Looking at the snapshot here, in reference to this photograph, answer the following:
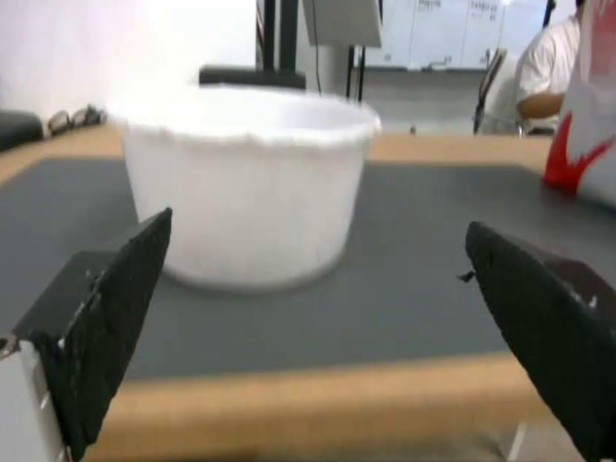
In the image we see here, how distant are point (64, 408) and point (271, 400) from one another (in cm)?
14.6

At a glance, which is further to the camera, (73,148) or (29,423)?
(73,148)

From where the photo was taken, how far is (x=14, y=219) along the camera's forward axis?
35.1cm

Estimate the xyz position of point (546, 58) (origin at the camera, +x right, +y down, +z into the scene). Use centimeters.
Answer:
(123.5, -67.5, 190.9)

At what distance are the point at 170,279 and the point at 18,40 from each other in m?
0.69

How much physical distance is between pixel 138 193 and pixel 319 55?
109.67 inches

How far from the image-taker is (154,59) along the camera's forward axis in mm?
739

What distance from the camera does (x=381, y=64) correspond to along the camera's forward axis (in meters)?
2.81

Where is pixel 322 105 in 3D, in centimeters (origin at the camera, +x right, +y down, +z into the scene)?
(1.5, -10.0, 38.1)

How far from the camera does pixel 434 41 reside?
2.85 metres

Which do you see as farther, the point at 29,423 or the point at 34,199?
the point at 34,199

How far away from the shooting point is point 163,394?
0.659 feet

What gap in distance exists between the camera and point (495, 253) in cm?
10.8

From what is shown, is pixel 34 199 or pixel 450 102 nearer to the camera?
pixel 34 199

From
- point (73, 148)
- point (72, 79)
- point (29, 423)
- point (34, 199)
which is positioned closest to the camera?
point (29, 423)

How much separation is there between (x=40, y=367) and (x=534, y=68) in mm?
2341

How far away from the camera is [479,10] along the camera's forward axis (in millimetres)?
2870

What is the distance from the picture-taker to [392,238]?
37.9 centimetres

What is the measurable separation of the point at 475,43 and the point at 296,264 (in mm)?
3178

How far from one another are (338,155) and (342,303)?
0.281 feet

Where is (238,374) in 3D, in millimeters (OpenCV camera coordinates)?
(-42, 65, 217)

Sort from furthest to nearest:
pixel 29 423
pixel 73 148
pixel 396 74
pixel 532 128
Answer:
pixel 396 74 → pixel 532 128 → pixel 73 148 → pixel 29 423

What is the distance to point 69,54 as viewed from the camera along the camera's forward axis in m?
0.70
